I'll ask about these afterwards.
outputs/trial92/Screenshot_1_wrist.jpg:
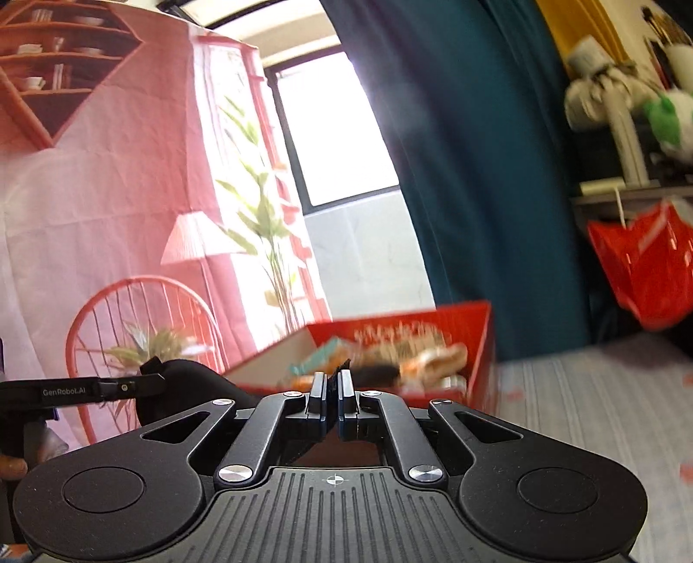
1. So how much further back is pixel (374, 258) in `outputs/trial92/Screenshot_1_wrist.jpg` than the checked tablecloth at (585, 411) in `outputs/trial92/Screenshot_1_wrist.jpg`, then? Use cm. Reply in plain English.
Roughly 184.9 centimetres farther from the camera.
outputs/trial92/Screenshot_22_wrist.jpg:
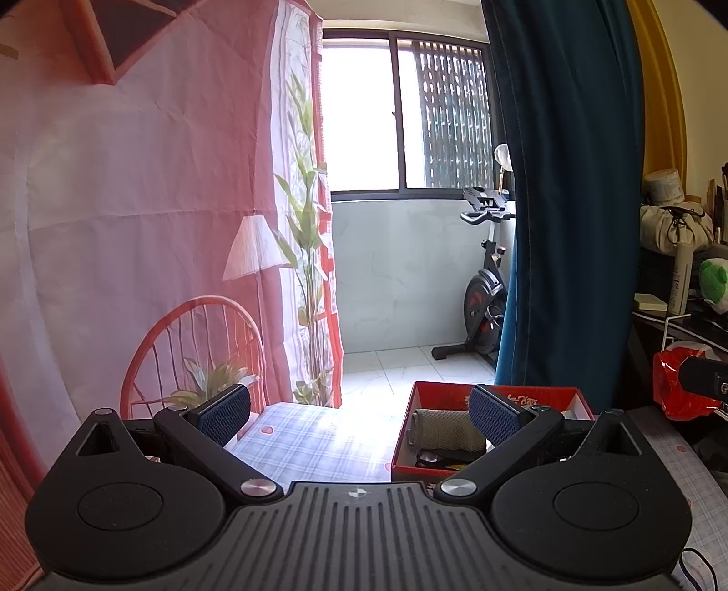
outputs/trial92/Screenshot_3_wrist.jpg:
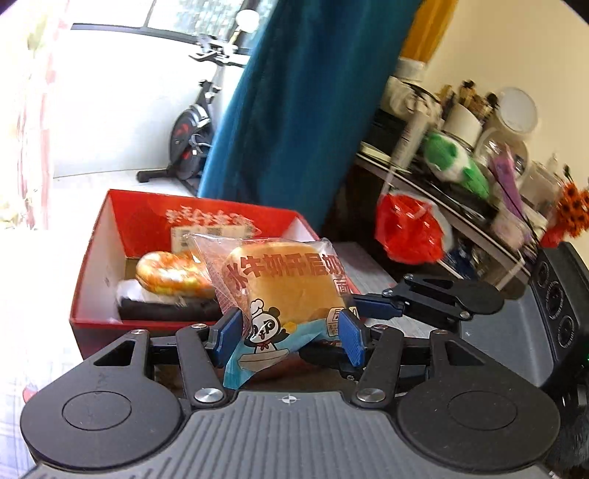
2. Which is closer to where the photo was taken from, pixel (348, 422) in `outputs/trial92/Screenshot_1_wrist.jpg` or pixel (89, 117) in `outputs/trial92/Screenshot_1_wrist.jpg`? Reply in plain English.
Should be pixel (348, 422) in `outputs/trial92/Screenshot_1_wrist.jpg`.
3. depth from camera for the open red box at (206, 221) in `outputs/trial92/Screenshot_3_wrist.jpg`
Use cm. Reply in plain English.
I'd estimate 40.0 centimetres.
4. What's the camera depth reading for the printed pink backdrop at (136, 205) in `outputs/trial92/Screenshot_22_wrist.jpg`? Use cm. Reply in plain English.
The printed pink backdrop at (136, 205) in `outputs/trial92/Screenshot_22_wrist.jpg` sits about 37.6 centimetres away.
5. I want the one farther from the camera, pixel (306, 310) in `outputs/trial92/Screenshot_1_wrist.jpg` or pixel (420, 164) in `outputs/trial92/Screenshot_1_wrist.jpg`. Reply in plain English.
Farther: pixel (306, 310) in `outputs/trial92/Screenshot_1_wrist.jpg`
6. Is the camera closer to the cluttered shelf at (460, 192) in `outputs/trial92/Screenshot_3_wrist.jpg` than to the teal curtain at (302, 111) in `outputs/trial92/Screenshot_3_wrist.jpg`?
no
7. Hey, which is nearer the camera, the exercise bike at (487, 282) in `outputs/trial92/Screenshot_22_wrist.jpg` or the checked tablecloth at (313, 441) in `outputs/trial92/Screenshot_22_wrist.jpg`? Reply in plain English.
The checked tablecloth is closer to the camera.
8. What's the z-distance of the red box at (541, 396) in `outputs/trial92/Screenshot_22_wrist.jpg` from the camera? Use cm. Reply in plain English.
Looks like 52.8 centimetres.
